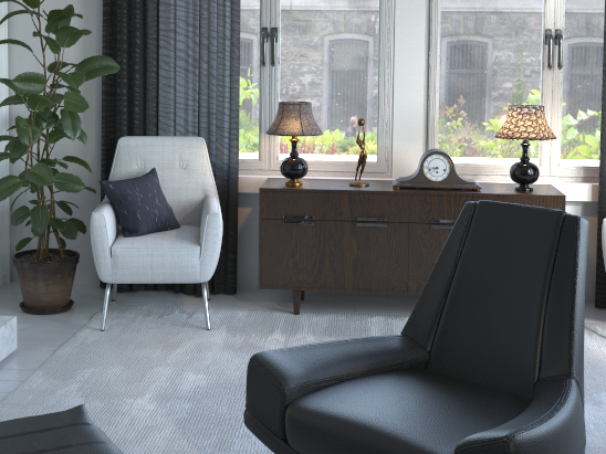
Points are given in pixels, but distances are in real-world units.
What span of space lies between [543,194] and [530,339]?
6.30 ft

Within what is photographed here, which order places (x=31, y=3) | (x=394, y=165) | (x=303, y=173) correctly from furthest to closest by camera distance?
(x=394, y=165)
(x=303, y=173)
(x=31, y=3)

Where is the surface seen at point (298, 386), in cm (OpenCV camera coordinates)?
(-1, 41, 260)

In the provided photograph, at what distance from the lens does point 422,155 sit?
15.4 ft

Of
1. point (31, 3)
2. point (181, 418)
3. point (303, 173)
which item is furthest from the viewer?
point (303, 173)

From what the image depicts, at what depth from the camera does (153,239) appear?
4.44 metres

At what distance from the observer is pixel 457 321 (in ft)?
9.35

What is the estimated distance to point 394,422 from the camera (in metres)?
2.41

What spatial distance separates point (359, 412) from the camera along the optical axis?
8.12 feet

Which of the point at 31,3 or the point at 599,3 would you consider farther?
the point at 599,3

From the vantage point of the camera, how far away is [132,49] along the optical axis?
4901mm

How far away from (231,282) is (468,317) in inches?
93.2

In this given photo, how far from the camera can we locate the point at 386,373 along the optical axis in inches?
110

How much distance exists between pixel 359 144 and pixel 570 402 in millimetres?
2414

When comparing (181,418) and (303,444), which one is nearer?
(303,444)

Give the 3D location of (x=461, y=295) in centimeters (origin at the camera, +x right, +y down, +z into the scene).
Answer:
(45, 19, 286)

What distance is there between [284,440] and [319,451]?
14cm

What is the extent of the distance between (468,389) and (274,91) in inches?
103

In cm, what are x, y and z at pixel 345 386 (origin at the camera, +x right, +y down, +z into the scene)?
(11, 42, 268)

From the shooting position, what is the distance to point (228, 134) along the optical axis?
494 cm

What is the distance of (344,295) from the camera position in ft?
16.8

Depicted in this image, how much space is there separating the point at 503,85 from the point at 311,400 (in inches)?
110
